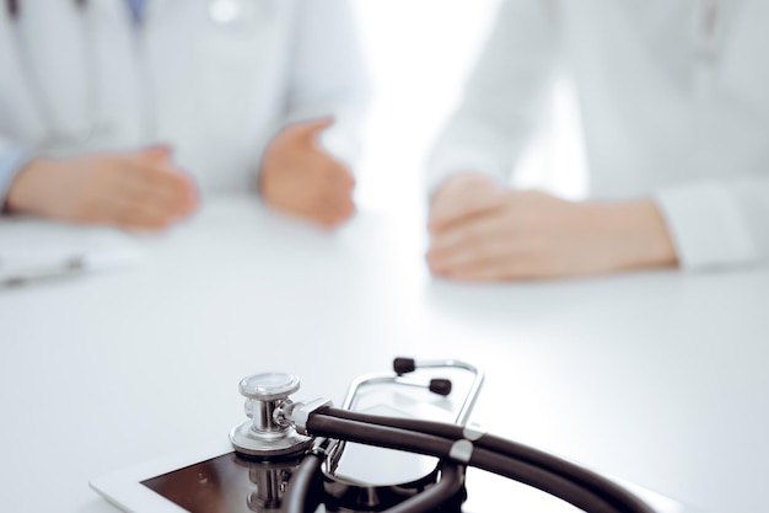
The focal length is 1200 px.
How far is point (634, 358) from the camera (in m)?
0.67
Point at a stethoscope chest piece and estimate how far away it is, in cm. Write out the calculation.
Position in the image: (265, 417)
Edge pixels: (267, 457), (268, 373)
Size in the image = sqrt((268 - 267)^2 + (457 - 373)^2) = 84 px
Real size ≈ 3.8 cm
Depth = focal length * real size / size in the image = 1200 * 3.8 / 84 = 54.3 cm
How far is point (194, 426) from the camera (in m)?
0.60
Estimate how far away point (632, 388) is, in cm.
63.6
